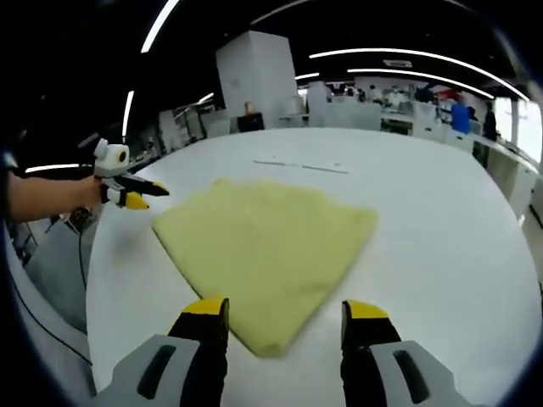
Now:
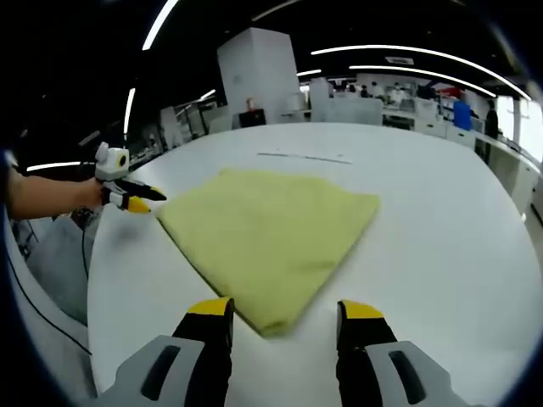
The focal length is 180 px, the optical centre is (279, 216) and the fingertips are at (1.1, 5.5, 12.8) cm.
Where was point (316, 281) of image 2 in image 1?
[311, 303]
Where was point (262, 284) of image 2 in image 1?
[257, 305]
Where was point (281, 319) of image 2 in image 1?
[276, 341]
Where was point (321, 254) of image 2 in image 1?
[317, 275]
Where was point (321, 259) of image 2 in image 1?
[317, 279]
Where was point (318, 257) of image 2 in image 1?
[314, 277]
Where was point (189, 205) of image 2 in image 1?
[185, 216]
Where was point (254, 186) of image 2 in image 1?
[249, 198]
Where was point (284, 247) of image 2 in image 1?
[279, 266]
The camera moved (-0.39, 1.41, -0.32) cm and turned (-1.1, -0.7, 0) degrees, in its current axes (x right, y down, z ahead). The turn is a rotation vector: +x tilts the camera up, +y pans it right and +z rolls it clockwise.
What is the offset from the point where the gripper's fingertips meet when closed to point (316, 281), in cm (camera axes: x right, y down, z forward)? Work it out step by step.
Same point in image 1: (311, 303)
Lens distortion: too large to triangulate
Depth by eye ~ 13.7 cm
Right of the camera ~ 3.0 cm
Down from the camera ~ 5.3 cm
From the fingertips = (right, down, depth) - fingertips = (3.0, 5.3, 13.7) - (1.1, 5.5, 12.8) = (1.9, -0.2, 0.9) cm
Between the fingers? maybe
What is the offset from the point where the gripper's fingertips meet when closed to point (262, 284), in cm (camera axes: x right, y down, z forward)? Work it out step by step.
Same point in image 1: (257, 305)
Lens distortion: too large to triangulate
Depth by eye ~ 14.3 cm
Right of the camera ~ -1.4 cm
Down from the camera ~ 5.7 cm
From the fingertips = (right, down, depth) - fingertips = (-1.4, 5.7, 14.3) - (1.1, 5.5, 12.8) = (-2.5, 0.2, 1.5) cm
Between the fingers? no
